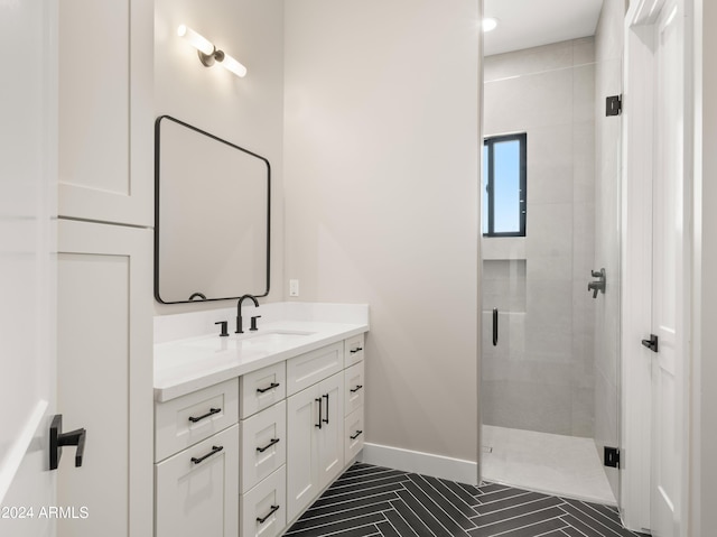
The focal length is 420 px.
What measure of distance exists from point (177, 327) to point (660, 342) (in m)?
2.13

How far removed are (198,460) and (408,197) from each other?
1.73 m

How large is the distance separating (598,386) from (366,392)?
137 centimetres

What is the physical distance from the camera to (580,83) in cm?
255

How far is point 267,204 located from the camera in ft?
8.63

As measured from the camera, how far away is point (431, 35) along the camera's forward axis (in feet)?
7.93

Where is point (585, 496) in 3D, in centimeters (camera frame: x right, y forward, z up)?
(116, 217, -116)

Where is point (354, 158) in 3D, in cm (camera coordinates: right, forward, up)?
(-2, 260, 67)

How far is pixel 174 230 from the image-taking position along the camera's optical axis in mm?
1991

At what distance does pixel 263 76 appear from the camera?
8.57ft

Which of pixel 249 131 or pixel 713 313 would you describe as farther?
pixel 249 131

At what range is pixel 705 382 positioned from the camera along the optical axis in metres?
1.06

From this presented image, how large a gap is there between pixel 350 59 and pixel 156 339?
1.96 m

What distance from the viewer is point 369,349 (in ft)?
8.37

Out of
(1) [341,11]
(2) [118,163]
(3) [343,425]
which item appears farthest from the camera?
(1) [341,11]

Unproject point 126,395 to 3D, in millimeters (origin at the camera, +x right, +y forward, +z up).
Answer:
(-522, 952, -284)

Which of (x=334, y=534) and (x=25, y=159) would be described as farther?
(x=334, y=534)

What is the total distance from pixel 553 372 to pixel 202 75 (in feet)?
8.79

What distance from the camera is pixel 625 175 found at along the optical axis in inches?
75.4

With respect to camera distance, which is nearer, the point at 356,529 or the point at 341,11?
the point at 356,529

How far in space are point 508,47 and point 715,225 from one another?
8.61ft

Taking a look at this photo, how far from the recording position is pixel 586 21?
9.52 feet

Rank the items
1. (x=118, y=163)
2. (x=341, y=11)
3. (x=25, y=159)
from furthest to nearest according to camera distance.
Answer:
(x=341, y=11) → (x=118, y=163) → (x=25, y=159)
